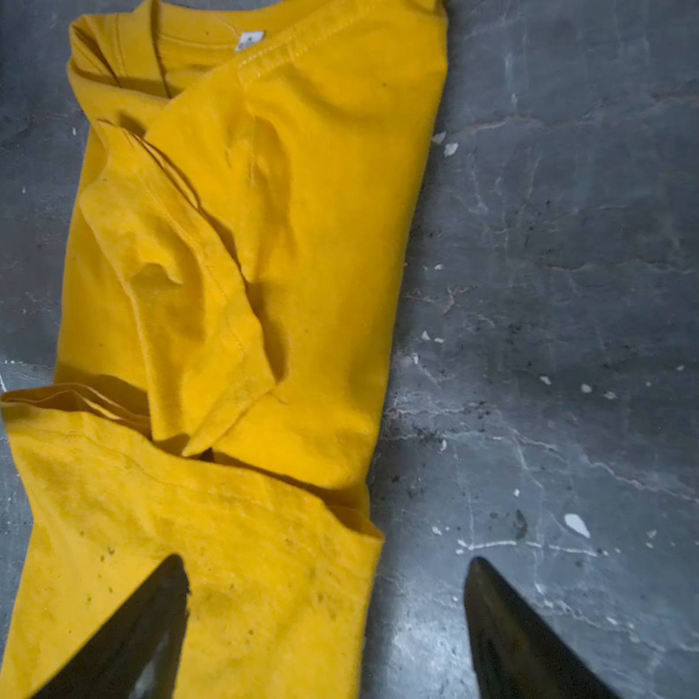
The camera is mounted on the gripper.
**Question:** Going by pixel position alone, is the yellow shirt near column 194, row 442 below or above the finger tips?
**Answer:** Above

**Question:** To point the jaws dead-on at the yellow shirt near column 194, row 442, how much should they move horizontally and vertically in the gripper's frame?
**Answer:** 6.6 centimetres left, 2.9 centimetres down

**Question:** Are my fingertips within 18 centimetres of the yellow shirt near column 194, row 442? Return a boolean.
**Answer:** True

